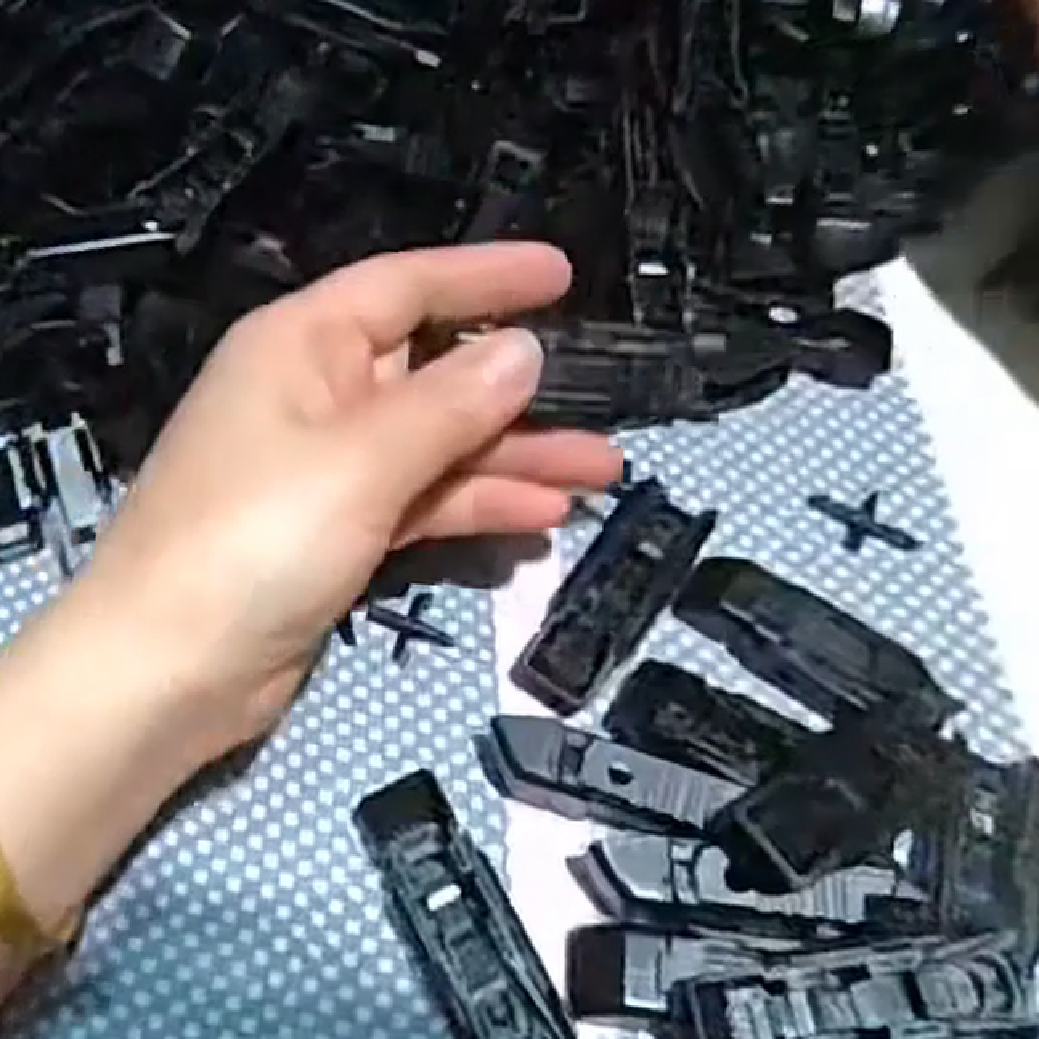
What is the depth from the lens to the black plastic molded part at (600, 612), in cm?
31.4
